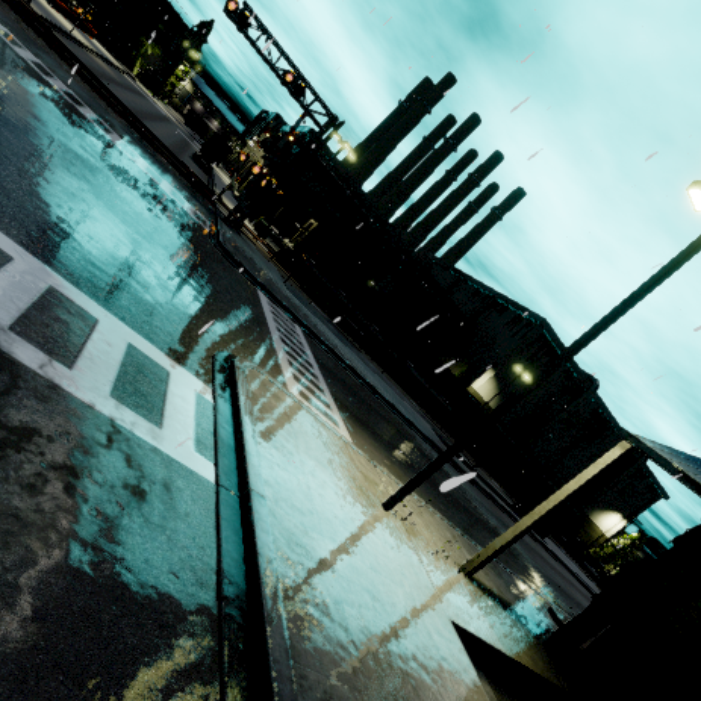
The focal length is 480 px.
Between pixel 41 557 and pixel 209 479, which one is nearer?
pixel 41 557

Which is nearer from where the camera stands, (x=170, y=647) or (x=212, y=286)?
(x=170, y=647)

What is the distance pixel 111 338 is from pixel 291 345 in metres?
11.2

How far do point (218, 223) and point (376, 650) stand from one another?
947 inches

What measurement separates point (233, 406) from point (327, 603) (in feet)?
13.6

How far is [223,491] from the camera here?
655 centimetres

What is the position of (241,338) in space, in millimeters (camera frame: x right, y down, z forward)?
(-3150, -316, 13669)

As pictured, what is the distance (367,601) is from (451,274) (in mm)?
72796

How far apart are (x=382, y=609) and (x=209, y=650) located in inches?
143

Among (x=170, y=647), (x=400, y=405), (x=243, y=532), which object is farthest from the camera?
(x=400, y=405)

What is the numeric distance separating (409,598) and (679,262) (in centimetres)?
859

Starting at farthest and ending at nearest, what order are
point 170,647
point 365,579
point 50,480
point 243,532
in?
point 365,579 → point 243,532 → point 50,480 → point 170,647

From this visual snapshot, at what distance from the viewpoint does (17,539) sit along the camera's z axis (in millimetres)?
3638

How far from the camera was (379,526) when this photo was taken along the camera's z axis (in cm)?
1007

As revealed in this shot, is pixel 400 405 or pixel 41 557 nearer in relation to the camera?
pixel 41 557

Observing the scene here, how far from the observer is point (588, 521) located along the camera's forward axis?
73.8 m

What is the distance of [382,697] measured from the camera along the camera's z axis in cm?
550

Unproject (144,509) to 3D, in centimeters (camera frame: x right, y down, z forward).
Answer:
(-229, 176, 510)

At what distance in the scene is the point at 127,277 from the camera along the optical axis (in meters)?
10.1

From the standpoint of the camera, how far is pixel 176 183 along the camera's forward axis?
27.0 m

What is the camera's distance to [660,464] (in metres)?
11.1

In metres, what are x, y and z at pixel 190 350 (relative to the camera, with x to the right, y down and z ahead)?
(-3.33, 0.02, 9.79)

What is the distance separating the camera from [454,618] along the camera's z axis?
9.48 m
